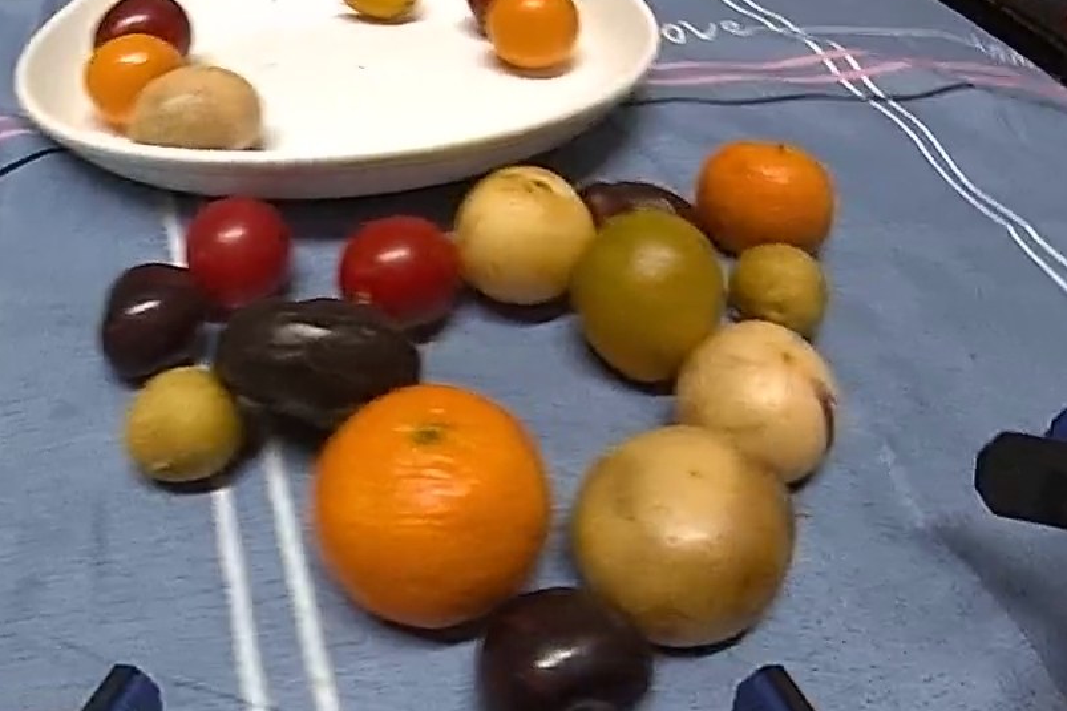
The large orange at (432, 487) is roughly 0.04 m across.
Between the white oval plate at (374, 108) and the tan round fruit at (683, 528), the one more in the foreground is the tan round fruit.
